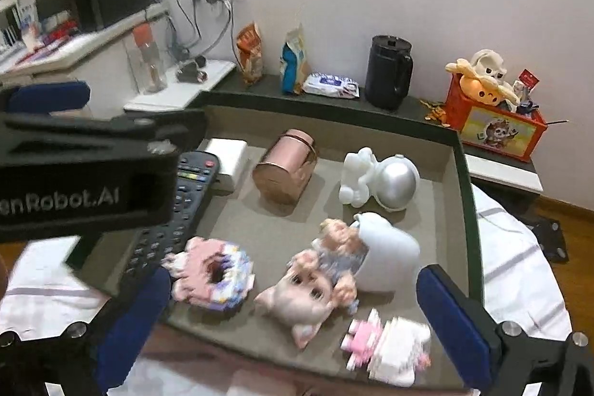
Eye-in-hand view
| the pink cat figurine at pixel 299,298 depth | 17 centimeters. |
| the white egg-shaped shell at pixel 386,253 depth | 18 centimeters. |
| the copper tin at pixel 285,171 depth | 24 centimeters. |
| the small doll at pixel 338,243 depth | 18 centimeters. |
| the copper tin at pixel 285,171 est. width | 5 centimeters. |
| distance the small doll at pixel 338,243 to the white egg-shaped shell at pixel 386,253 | 3 centimeters. |
